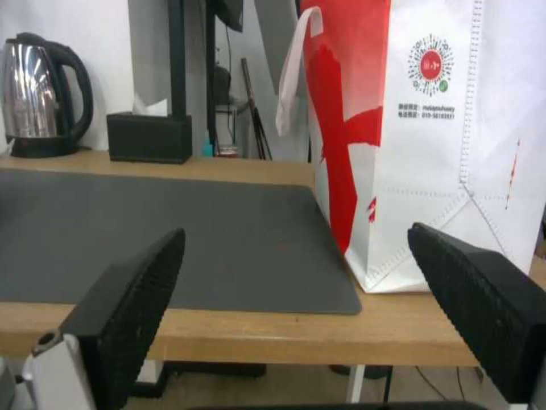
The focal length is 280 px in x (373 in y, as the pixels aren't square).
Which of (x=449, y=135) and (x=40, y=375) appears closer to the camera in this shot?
(x=40, y=375)

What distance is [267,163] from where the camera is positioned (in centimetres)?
87.3

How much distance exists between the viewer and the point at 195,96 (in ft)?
4.42

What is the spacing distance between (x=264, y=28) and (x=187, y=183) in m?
1.51

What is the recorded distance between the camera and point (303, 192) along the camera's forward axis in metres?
0.64

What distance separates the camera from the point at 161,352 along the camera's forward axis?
0.831ft

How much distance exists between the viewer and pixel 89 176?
638 millimetres

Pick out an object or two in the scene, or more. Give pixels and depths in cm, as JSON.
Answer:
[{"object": "bag", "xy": [433, 142], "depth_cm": 28.2}]

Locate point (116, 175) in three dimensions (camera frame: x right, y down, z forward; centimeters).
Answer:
(-37.3, -5.7, 66.3)

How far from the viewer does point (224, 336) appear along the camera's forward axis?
0.26 metres

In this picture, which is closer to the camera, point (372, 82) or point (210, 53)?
point (372, 82)

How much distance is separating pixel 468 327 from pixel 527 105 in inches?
11.07

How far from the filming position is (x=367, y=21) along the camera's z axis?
0.28 meters

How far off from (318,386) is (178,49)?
1185mm

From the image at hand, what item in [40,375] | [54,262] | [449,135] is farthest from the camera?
[54,262]

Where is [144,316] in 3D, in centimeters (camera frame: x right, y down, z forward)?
(-4.0, 2.5, 8.6)

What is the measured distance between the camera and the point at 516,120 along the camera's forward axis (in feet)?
0.90

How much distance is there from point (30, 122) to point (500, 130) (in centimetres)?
96.4
